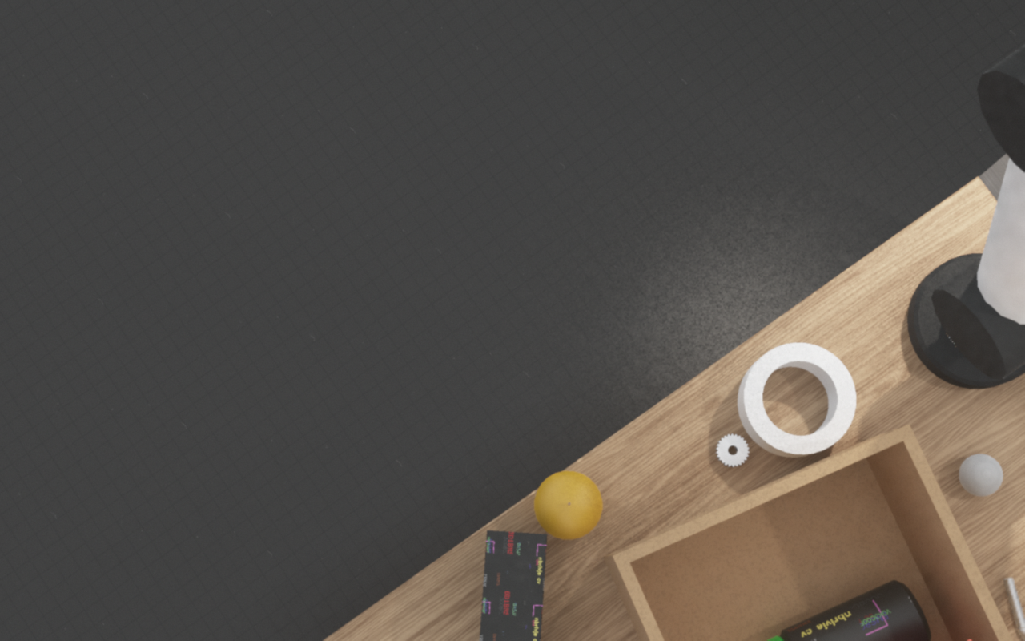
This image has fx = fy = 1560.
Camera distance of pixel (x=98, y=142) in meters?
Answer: The depth is 2.37 metres.
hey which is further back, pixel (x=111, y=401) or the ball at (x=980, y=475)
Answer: That would be pixel (x=111, y=401).
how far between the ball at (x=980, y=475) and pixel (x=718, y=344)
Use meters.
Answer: It's about 0.79 metres.
